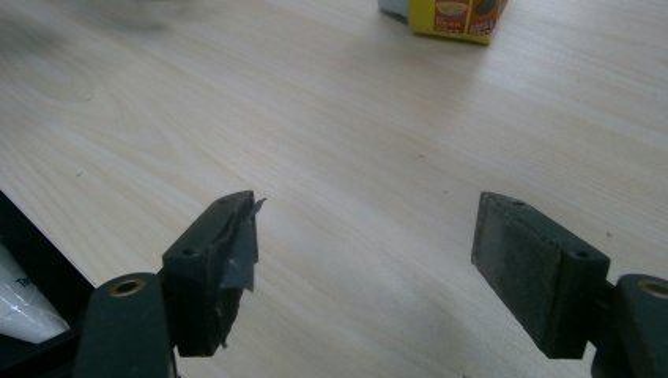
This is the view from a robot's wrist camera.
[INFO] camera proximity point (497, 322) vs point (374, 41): Point (497, 322)
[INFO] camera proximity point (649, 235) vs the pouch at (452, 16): Point (649, 235)
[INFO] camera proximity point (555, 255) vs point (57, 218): Point (555, 255)
